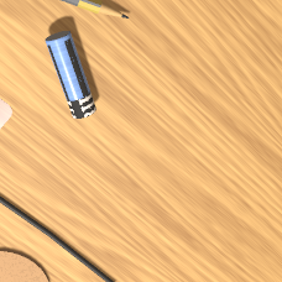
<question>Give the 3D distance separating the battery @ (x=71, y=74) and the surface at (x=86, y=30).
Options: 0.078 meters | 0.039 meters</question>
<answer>0.039 meters</answer>
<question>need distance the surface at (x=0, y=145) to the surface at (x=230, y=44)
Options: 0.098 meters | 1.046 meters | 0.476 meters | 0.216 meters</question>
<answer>0.216 meters</answer>
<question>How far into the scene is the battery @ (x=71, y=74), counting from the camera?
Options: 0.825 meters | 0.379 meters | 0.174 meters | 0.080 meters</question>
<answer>0.379 meters</answer>
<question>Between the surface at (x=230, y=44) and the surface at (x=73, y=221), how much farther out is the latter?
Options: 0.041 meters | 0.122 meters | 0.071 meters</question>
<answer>0.071 meters</answer>
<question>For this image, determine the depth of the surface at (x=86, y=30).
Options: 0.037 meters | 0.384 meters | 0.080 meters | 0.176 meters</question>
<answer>0.384 meters</answer>
